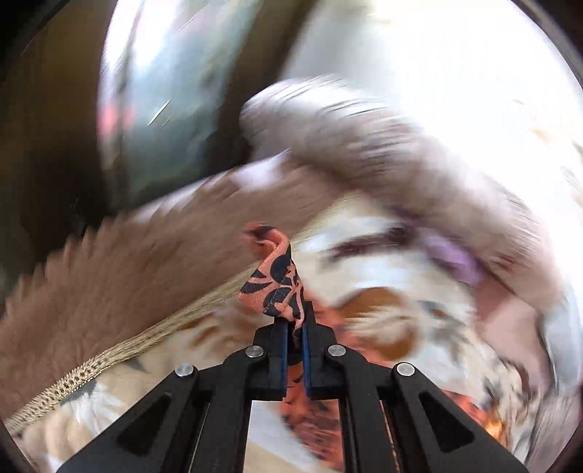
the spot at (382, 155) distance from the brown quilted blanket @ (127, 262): 370 mm.
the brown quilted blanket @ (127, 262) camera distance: 176 mm.
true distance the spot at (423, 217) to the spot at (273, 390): 383 mm.
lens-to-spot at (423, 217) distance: 343 mm.
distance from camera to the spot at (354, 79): 583 mm.
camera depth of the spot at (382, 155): 311 mm.
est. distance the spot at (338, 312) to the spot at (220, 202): 210 mm.
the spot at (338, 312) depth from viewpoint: 265 mm.
